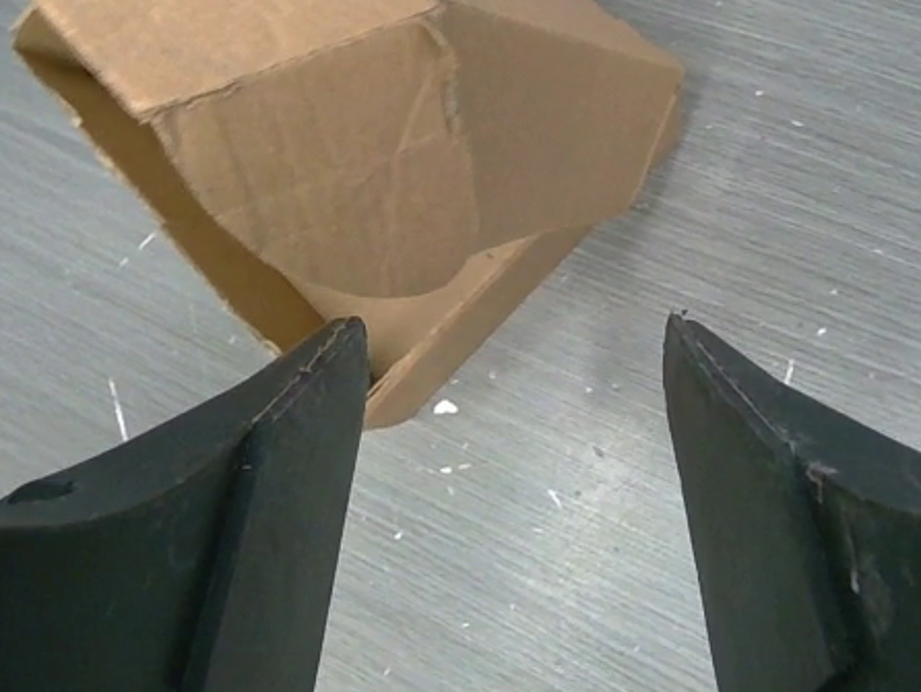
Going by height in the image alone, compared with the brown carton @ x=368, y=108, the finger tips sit lower.
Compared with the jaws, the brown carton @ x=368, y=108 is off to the left.
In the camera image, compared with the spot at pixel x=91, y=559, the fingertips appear higher.
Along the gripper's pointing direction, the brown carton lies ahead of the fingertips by 0.9 inches.
